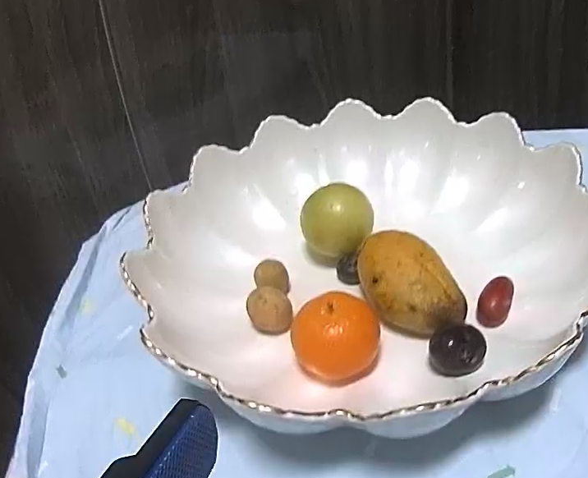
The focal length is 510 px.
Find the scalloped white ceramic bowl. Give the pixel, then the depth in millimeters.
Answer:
[231,194], 360 millimeters

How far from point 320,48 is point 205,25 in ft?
0.476

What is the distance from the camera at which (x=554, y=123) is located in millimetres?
552

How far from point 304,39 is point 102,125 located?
23.5cm

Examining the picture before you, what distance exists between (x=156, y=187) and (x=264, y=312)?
11.26 inches

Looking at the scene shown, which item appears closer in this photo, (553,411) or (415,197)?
(553,411)

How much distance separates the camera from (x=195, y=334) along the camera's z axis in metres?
0.268

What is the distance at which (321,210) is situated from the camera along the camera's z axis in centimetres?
31.2

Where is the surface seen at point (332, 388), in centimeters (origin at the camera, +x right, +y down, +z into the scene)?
(1.8, 7.7, 25.2)

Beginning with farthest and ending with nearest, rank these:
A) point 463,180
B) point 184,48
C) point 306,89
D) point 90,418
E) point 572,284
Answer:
point 306,89, point 184,48, point 463,180, point 90,418, point 572,284

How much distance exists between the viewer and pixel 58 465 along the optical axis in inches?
9.62

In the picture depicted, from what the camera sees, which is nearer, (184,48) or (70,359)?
(70,359)

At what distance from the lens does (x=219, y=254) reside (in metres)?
0.338

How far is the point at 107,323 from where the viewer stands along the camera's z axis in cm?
33.1

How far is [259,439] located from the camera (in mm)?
244

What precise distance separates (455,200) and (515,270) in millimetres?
82

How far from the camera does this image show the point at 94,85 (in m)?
0.436

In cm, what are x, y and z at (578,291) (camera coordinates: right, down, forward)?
(14.4, 2.7, 22.8)
